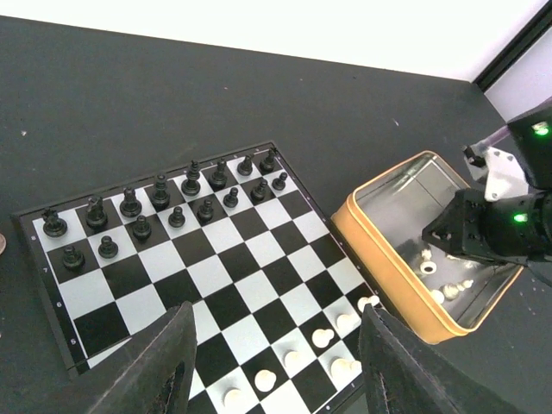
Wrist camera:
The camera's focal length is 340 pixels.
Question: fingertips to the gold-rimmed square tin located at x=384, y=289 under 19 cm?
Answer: No

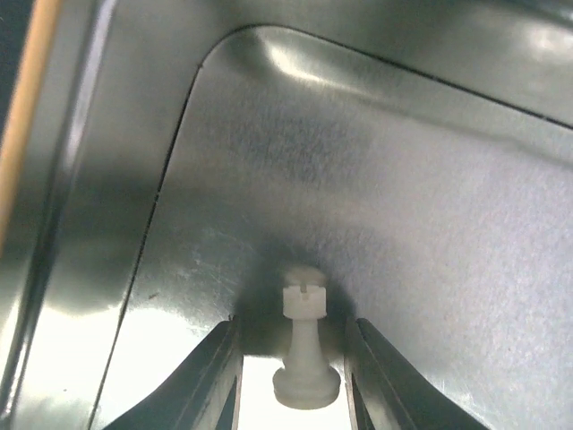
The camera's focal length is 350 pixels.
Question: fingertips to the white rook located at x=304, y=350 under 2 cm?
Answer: Yes

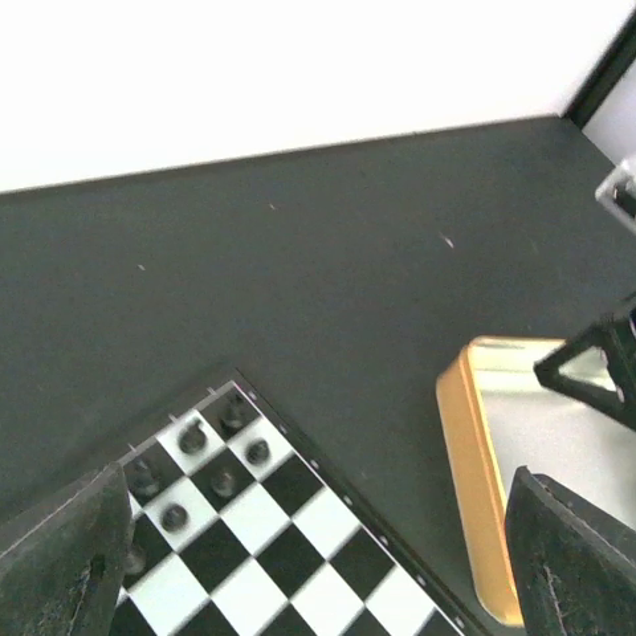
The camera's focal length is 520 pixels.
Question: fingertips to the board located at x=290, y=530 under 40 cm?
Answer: Yes

